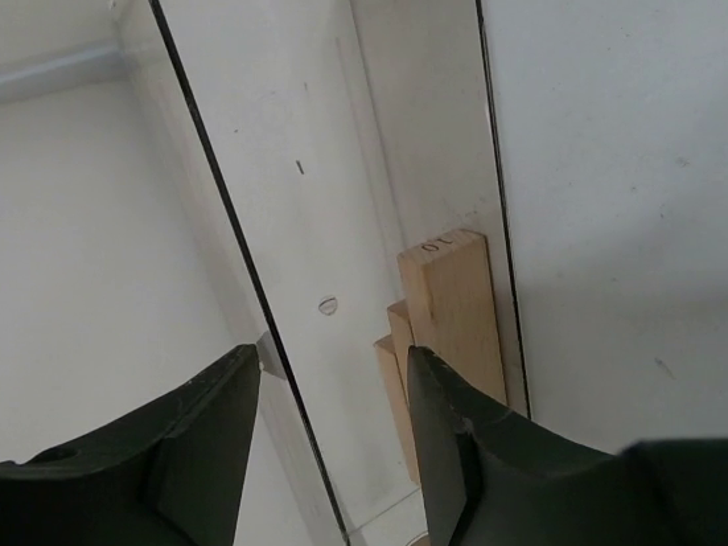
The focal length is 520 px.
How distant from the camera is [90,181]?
1.885 feet

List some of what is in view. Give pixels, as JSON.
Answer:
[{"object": "clear plastic box", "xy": [321, 212]}]

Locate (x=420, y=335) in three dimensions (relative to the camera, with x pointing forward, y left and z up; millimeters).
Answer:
(168, -18, -20)

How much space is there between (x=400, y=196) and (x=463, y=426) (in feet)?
0.407

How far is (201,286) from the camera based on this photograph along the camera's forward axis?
590mm

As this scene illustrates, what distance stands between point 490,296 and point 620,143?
6.9 cm

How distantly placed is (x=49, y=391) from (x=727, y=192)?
58.0 cm

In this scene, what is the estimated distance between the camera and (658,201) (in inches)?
4.31

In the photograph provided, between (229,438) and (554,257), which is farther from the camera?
(554,257)

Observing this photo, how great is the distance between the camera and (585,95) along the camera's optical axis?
11.5 centimetres

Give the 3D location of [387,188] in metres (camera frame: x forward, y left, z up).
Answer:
(0.202, -0.009, 0.032)

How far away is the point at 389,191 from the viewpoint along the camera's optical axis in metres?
0.202

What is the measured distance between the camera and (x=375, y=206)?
0.704 feet

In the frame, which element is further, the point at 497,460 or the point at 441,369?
the point at 441,369

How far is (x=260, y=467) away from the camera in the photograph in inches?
21.99

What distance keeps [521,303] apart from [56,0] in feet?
1.726

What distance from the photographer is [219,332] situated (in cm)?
58.5
